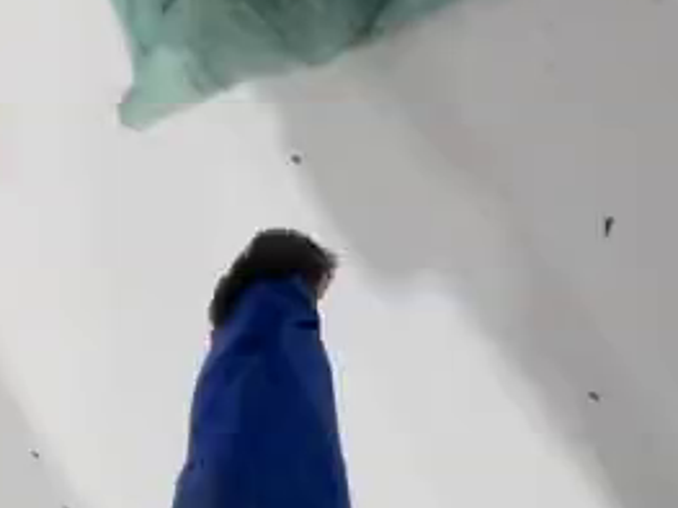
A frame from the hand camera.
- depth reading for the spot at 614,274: 18.4 cm
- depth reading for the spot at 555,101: 18.1 cm
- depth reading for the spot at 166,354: 23.8 cm
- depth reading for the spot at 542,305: 19.2 cm
